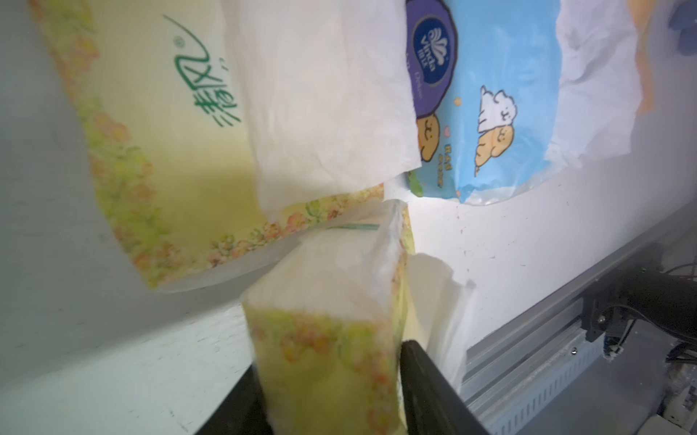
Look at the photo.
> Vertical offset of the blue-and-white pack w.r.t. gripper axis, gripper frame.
up: 100 millimetres
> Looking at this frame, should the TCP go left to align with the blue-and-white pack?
no
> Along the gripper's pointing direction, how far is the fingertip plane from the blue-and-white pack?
approximately 57 millimetres
